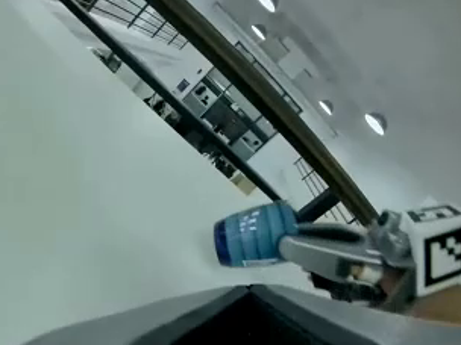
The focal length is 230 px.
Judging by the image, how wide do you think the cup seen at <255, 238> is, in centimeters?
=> From the image, the width of the cup seen at <255, 238> is estimated at 6.8 centimeters.
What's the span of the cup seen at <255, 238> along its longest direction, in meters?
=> Lengthwise, the cup seen at <255, 238> comes in at around 0.105 meters.
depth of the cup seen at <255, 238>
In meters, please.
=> The cup seen at <255, 238> sits 0.256 meters from the camera.
